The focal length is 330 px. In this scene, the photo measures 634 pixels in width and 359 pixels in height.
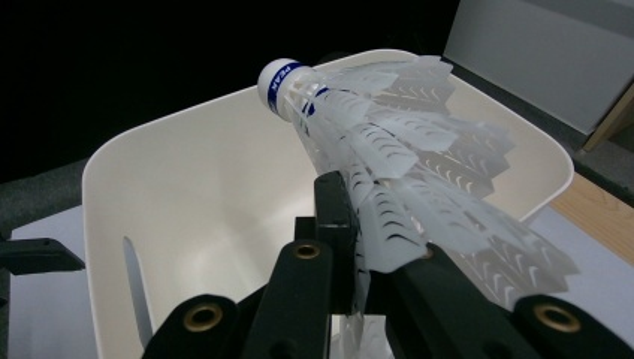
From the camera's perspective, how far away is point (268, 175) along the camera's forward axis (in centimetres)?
30.9

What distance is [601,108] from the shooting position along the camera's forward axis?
1121 mm

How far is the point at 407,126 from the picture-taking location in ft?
0.35

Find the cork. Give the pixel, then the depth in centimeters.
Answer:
[280,83], 12.5 centimeters

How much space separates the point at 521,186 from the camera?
221 millimetres

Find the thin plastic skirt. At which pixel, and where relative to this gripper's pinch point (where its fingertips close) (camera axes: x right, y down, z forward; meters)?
(419, 186), offset (0.019, -0.005, -0.024)

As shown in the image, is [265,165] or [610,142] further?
[610,142]

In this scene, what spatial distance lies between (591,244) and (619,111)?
1.13 metres

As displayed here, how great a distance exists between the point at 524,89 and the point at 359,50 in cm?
69.1

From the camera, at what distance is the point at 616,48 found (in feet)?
3.32

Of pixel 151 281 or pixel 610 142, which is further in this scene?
pixel 610 142

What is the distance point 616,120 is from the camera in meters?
1.14

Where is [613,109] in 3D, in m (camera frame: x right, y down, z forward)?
(1.011, -0.235, 1.098)

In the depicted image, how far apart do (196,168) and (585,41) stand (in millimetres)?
1343

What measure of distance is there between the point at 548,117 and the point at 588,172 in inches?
9.93

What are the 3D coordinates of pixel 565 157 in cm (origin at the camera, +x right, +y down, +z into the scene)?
(14.2, -1.2, 18.3)

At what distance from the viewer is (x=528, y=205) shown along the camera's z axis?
206 millimetres

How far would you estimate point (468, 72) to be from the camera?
1452 millimetres
